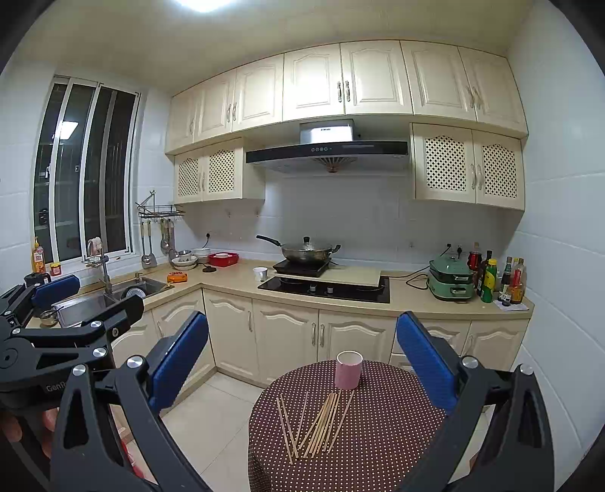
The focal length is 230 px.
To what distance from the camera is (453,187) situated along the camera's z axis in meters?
1.051

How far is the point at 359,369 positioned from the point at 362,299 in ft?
1.891

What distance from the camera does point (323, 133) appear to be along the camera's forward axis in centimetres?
119.7

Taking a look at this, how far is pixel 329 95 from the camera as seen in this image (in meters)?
1.090

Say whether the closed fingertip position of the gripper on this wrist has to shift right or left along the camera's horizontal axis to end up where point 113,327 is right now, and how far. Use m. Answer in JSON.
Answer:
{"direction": "left", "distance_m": 0.109}

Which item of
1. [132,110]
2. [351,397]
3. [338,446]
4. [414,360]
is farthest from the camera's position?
[132,110]

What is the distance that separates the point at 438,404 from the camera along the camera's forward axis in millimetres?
68

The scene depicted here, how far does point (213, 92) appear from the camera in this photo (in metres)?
1.354

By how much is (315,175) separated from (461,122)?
1.065m

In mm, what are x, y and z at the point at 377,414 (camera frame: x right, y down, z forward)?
(215, 475, 508)

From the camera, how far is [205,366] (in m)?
1.446

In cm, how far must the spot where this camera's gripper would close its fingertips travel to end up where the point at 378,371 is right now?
75.6

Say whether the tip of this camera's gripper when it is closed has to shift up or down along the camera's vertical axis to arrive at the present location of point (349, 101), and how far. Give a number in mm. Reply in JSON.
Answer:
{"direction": "up", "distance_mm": 817}

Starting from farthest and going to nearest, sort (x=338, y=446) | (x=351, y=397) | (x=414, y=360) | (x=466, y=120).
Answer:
(x=466, y=120) → (x=351, y=397) → (x=338, y=446) → (x=414, y=360)

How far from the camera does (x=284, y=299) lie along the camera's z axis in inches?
47.89

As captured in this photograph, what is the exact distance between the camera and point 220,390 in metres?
1.370

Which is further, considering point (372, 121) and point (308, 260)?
point (308, 260)

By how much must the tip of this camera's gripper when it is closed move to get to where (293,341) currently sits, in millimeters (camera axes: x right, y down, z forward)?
(-50, 505, 1125)

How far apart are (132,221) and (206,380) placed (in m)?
1.330

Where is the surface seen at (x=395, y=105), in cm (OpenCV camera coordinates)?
(48.6, -73.5, 98.3)

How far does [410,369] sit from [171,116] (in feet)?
8.173

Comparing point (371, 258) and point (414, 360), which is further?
point (371, 258)

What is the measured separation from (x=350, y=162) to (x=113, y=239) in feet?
5.810

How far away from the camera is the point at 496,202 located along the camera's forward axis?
3.151 feet

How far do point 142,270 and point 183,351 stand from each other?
6.024ft

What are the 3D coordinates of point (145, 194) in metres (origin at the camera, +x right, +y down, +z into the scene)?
(-1.215, -0.407, 1.487)
